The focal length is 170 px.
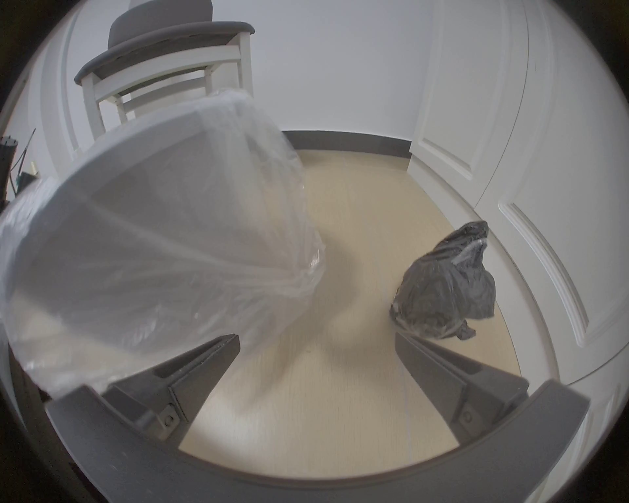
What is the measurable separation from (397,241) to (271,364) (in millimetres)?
327

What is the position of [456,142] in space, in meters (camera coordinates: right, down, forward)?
(0.375, -0.291, 0.315)

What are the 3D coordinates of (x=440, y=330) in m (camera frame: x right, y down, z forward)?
(0.117, 0.072, 0.127)

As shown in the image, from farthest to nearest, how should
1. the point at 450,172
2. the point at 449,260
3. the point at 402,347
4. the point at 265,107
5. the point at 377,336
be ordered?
the point at 265,107 → the point at 450,172 → the point at 377,336 → the point at 449,260 → the point at 402,347

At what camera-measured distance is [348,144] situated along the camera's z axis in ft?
2.390

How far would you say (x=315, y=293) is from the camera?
0.262m

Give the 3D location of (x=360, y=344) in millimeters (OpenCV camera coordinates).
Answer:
(63, 125, 210)

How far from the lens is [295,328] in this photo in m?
0.224

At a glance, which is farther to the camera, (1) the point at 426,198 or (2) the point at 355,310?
(1) the point at 426,198

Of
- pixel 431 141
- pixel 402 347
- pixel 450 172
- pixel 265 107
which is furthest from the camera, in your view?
pixel 265 107

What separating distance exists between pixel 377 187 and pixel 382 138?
41.6 centimetres

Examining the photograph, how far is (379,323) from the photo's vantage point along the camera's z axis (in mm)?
229

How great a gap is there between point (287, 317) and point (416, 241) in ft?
1.030

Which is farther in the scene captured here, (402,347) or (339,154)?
(339,154)

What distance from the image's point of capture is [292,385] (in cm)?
17.4

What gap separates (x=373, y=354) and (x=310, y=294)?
128mm

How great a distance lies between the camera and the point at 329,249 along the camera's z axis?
1.063 feet

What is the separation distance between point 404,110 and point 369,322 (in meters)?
0.902

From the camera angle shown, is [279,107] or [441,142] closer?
[441,142]

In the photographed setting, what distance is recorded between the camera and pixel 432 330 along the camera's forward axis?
0.136m

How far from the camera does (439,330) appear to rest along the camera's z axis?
0.421ft

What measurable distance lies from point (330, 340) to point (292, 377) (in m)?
0.070

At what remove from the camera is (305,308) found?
0.805ft
